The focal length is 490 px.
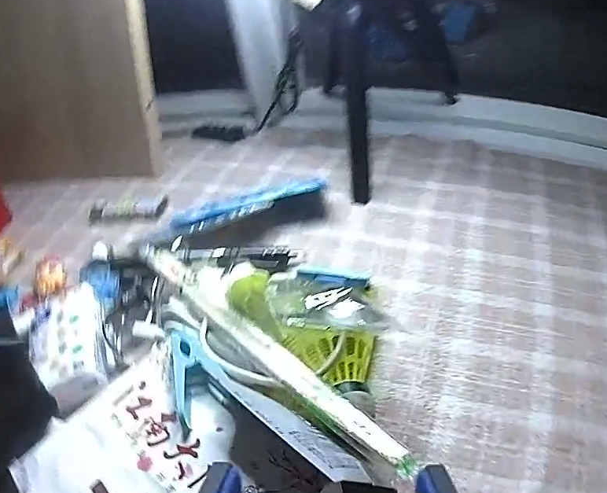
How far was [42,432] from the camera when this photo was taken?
0.217m

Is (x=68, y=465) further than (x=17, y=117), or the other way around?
(x=17, y=117)

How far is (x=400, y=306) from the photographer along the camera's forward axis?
0.946 ft

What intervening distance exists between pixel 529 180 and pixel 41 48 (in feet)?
1.681

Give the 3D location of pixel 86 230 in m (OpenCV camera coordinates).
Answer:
(-0.204, -0.022, 0.427)

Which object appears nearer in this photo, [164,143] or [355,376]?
[355,376]

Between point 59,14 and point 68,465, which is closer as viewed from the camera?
point 68,465

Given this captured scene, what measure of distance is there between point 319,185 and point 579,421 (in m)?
0.249

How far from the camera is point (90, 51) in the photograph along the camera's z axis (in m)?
0.433

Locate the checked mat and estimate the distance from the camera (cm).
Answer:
(600,375), 22.5 cm

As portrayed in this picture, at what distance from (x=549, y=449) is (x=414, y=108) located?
0.372 metres

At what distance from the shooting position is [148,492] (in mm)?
176

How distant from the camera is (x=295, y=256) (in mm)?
335

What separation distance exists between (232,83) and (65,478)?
48.8 centimetres

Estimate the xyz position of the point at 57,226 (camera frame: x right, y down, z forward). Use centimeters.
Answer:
(-24.8, -3.1, 44.9)

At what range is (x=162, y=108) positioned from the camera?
0.600 metres

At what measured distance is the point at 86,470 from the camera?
18.9 centimetres

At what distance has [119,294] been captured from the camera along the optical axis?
30.5 centimetres
